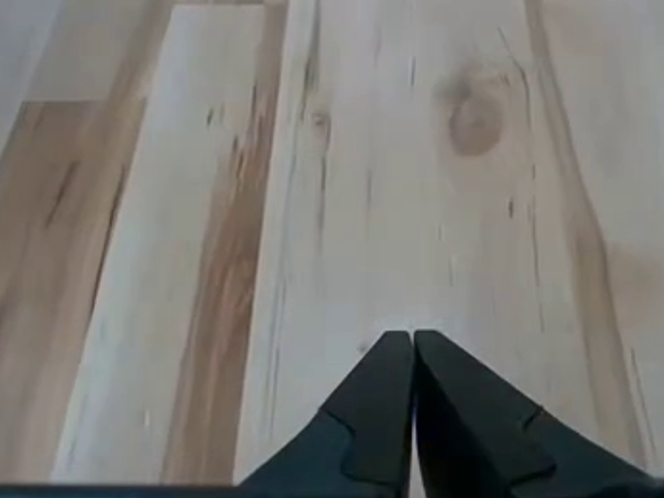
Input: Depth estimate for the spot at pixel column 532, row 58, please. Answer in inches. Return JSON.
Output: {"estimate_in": 8.5}
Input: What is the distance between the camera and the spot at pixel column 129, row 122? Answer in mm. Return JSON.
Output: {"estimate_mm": 209}
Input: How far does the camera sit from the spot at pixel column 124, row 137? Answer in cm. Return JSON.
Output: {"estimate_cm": 20.5}
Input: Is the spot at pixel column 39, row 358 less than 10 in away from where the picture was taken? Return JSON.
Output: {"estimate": true}
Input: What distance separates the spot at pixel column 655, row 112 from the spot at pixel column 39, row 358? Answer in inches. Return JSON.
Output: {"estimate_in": 7.9}
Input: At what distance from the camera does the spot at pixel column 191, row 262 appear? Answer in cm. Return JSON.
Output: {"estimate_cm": 17.9}
